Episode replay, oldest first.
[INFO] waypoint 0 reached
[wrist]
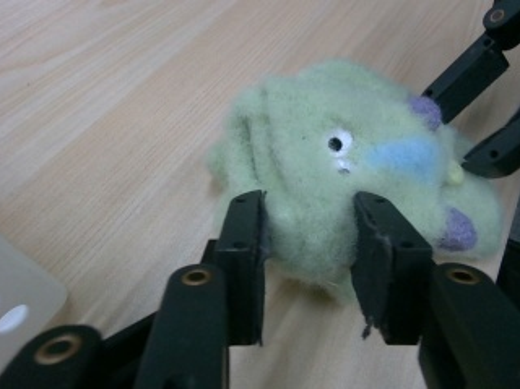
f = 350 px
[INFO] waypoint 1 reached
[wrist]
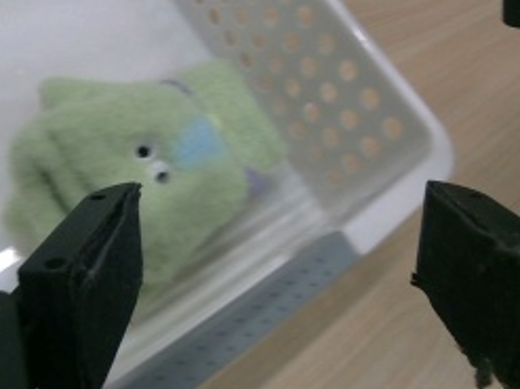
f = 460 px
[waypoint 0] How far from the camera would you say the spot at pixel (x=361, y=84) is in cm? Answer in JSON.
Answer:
{"value_cm": 13.6}
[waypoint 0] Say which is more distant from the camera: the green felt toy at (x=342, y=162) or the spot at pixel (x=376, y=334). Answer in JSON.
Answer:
{"value": "spot at pixel (x=376, y=334)"}
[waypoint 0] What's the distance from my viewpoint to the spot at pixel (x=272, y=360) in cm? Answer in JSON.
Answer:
{"value_cm": 12.2}
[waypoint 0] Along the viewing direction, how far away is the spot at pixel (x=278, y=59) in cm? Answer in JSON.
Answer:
{"value_cm": 20.0}
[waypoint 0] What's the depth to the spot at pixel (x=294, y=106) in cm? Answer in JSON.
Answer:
{"value_cm": 11.1}
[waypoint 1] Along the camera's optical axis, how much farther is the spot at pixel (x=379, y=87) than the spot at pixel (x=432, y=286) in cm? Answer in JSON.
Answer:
{"value_cm": 8.8}
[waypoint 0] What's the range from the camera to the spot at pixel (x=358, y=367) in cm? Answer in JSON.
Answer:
{"value_cm": 12.1}
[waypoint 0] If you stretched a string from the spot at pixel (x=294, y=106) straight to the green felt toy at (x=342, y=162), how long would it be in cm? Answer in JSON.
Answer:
{"value_cm": 2.4}
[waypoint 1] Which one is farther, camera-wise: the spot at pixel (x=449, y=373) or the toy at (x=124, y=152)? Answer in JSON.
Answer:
{"value": "spot at pixel (x=449, y=373)"}
